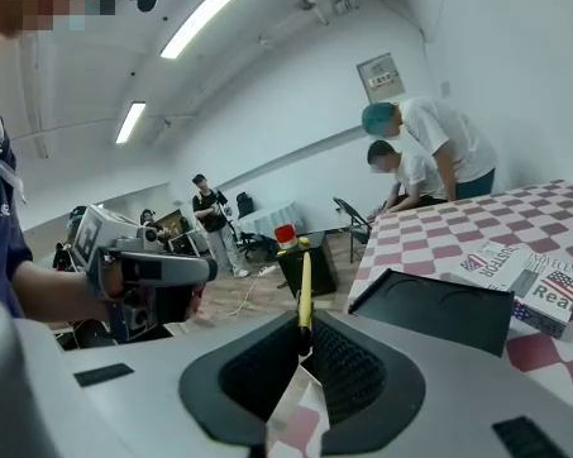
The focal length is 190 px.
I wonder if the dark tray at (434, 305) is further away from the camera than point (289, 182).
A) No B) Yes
A)
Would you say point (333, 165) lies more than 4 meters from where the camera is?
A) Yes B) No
B)
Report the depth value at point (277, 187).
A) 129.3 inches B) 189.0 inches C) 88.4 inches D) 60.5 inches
A)
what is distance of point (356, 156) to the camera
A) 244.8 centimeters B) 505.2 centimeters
A)
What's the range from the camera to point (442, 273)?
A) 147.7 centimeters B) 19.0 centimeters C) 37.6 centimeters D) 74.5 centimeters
C)
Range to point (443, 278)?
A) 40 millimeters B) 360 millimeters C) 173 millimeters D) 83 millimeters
B)
